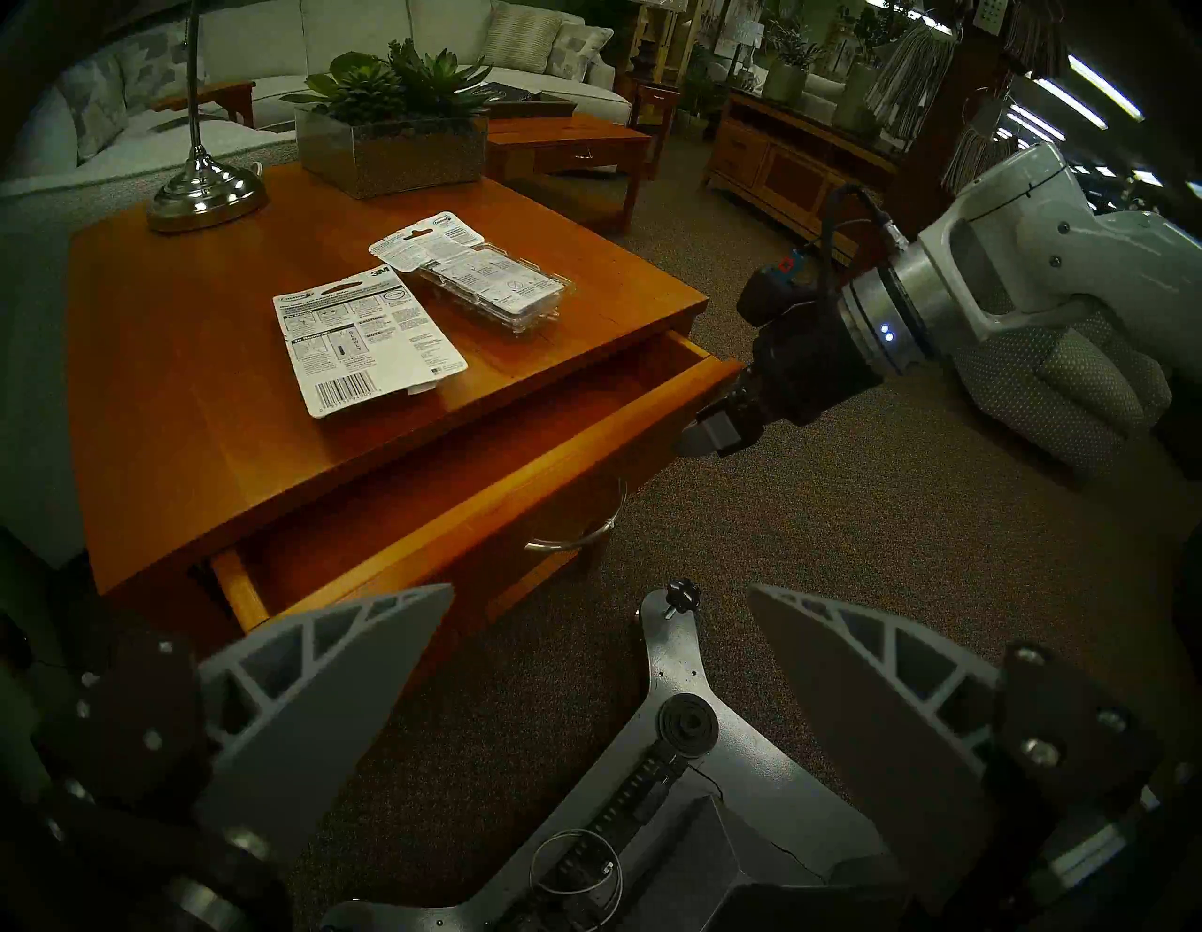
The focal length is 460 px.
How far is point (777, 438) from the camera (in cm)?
136.8
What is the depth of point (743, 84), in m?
3.734
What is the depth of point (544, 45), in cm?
249.7
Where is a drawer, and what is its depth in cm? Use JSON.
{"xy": [740, 147], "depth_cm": 280.3}
